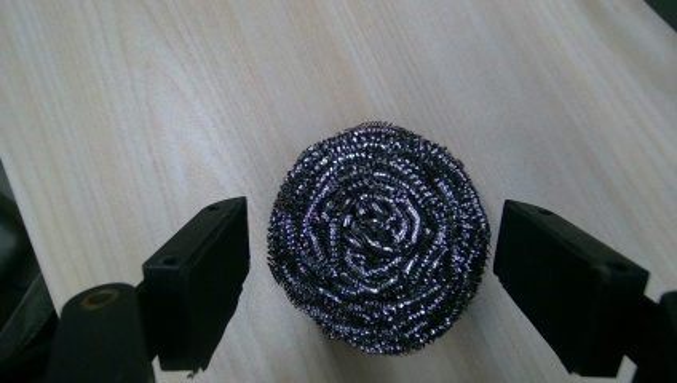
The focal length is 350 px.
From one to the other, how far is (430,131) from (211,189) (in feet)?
0.269

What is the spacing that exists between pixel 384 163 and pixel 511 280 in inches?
1.74

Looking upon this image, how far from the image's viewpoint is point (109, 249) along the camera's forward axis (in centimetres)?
12.8

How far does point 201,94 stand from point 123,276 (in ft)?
0.241

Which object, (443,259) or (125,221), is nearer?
(443,259)

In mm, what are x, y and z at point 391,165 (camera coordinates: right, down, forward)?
(14, -7, 89)

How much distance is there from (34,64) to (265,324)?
0.135m

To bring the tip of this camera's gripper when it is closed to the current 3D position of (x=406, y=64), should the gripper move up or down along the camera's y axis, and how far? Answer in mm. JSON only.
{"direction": "up", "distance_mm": 53}

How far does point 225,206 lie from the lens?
0.087 m

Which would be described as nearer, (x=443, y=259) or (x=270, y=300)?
(x=443, y=259)

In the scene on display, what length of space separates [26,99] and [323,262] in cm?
13.6

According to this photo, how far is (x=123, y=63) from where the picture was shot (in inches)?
5.24

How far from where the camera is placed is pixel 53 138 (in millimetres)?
132

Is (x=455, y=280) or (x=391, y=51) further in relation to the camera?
(x=391, y=51)

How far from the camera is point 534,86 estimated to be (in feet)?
0.400

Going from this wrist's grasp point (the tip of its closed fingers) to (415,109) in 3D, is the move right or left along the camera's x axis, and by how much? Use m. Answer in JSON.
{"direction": "right", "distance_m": 0.019}

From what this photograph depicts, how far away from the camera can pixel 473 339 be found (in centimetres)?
11.8

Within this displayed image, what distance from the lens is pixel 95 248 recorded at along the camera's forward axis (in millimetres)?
128

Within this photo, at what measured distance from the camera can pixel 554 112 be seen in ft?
0.396

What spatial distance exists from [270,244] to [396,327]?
0.040 metres

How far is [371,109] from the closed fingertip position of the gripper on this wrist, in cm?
3.9

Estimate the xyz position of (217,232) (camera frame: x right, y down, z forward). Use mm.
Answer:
(-26, 9, 76)

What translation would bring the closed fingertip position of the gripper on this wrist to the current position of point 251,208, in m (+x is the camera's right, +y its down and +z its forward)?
(-0.040, 0.000, 0.014)

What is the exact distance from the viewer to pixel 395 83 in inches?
4.94

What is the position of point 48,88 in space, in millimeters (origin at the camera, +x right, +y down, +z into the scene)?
(-112, -40, 134)
